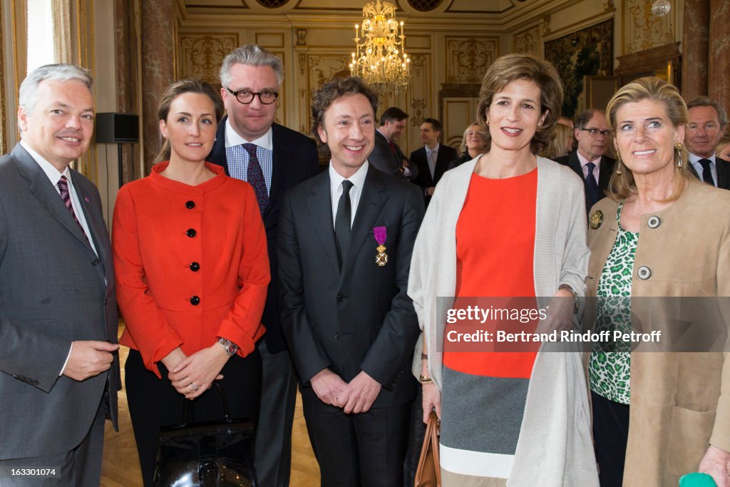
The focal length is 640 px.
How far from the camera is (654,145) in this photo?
1.96 meters

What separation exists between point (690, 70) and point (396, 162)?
14.4ft

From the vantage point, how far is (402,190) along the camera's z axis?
2357 millimetres

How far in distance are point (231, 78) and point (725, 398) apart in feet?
6.87

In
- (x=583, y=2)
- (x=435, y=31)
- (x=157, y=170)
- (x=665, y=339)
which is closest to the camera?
(x=665, y=339)

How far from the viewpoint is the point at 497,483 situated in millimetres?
2002

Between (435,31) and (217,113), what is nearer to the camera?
(217,113)

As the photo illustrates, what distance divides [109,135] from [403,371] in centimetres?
463

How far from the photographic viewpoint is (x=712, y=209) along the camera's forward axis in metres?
1.84

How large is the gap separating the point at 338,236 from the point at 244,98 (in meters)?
0.76

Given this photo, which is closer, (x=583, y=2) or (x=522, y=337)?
(x=522, y=337)

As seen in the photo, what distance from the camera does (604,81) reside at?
970 cm

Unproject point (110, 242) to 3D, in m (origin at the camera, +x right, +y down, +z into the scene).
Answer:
(-0.89, 0.00, 2.25)

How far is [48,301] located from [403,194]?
1214 mm

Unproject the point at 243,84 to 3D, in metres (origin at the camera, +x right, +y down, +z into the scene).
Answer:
(-0.50, -0.65, 2.63)

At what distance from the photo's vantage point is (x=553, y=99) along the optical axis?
6.77 feet

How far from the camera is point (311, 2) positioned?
12.8 m

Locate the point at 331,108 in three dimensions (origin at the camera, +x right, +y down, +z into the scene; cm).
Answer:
(-12, -48, 231)

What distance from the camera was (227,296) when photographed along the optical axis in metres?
2.26

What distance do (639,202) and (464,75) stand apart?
12.1 metres

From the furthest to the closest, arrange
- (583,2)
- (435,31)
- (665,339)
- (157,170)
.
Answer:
(435,31), (583,2), (157,170), (665,339)

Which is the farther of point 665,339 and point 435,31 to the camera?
point 435,31

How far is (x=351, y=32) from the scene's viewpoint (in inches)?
512
